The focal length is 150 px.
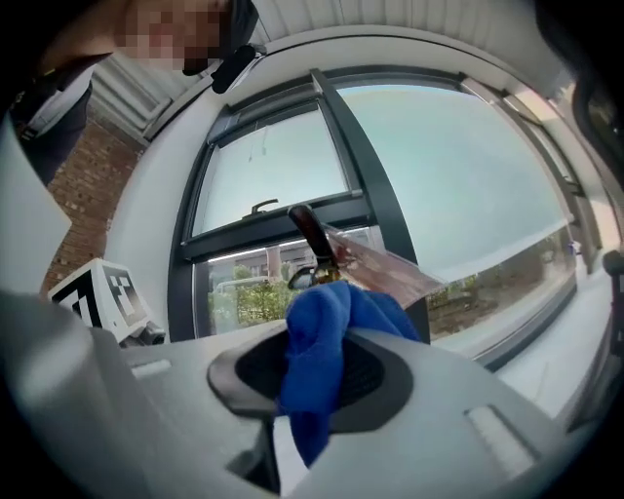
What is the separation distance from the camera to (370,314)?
9.4 cm

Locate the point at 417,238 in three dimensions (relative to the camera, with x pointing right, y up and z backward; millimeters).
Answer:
(356, 41, -439)

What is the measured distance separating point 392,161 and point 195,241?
37.19 inches

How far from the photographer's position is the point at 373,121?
60.3 cm

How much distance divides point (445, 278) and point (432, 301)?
9.2 centimetres

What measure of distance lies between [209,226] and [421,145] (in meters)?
1.118

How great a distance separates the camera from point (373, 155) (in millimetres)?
417

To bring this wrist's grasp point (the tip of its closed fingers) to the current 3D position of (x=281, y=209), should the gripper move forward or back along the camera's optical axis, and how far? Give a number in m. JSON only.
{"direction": "forward", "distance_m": 0.382}

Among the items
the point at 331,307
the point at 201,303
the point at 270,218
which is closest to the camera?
the point at 331,307

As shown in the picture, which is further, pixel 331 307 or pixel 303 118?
pixel 303 118

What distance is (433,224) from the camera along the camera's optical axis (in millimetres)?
435

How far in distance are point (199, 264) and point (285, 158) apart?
2.330 feet

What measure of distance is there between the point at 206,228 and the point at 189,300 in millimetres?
377

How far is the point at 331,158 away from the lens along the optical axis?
1.873 ft

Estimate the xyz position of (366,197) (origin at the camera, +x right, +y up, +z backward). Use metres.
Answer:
(0.160, 0.160, -0.416)

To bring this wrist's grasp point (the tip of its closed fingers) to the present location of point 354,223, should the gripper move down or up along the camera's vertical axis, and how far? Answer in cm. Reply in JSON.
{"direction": "up", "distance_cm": 14.1}

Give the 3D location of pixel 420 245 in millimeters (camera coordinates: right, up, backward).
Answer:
(362, 17, -432)

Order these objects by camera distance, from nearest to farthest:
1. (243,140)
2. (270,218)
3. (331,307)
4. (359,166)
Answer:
(331,307)
(359,166)
(270,218)
(243,140)

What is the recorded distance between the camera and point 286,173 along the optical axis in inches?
23.77

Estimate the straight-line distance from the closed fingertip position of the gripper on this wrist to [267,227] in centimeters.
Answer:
44.1

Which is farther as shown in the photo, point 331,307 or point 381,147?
point 381,147

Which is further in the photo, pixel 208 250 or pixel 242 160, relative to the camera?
pixel 242 160

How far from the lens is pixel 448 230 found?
0.417 metres

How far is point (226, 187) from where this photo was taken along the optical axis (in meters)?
0.692

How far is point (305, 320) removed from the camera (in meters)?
0.081

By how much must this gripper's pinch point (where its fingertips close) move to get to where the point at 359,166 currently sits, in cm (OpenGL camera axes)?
(15.3, 32.1, -31.3)

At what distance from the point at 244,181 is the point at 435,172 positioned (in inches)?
34.93
